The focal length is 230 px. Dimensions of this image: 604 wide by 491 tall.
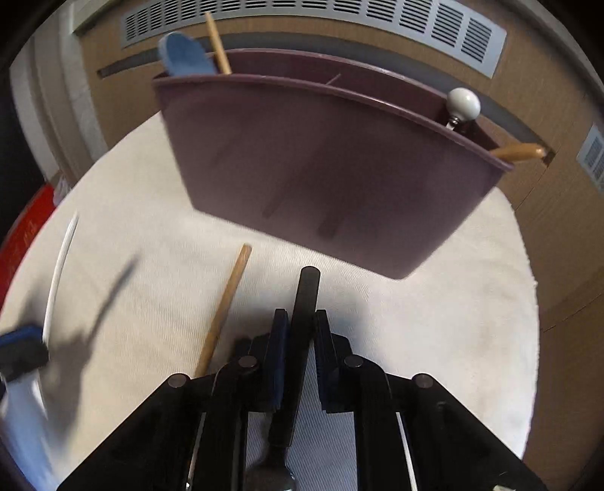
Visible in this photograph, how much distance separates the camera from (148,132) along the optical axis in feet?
0.767

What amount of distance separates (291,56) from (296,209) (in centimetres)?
10.6

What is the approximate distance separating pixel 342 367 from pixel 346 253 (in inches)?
3.09

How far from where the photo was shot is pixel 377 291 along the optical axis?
14.2cm

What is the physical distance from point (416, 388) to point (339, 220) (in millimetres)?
88

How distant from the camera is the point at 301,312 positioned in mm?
128

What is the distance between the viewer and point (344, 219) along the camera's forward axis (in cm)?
11.8

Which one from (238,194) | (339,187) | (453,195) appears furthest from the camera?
(238,194)

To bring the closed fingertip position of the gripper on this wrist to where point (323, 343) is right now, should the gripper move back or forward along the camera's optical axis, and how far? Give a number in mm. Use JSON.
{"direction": "back", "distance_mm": 37}

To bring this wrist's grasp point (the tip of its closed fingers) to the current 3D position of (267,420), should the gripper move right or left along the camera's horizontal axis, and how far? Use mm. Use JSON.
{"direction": "left", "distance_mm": 18}

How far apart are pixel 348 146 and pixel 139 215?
17.1 centimetres

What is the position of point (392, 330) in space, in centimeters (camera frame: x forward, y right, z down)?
(12.8, 5.6, 4.5)

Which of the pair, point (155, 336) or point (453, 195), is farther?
point (155, 336)

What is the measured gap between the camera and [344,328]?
5.02 inches

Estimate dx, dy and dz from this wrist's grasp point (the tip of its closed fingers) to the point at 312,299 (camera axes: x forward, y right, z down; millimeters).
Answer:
(3, 6, -12)

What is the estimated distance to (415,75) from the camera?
187mm

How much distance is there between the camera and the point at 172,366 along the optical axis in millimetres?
105

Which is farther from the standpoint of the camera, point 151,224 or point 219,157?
point 151,224

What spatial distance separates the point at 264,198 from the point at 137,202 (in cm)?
13.1

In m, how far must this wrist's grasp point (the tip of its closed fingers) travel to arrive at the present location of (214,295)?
0.054

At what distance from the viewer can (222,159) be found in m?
0.110

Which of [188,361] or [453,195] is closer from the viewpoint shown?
[453,195]

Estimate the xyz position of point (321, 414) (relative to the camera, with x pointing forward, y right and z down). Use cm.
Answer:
(10.0, 1.1, 8.2)

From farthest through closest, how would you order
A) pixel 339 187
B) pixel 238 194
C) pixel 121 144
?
pixel 121 144 > pixel 238 194 > pixel 339 187

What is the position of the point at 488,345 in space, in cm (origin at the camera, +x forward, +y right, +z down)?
(11.7, 13.5, 6.4)

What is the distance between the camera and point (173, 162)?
194mm

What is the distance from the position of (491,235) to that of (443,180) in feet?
0.560
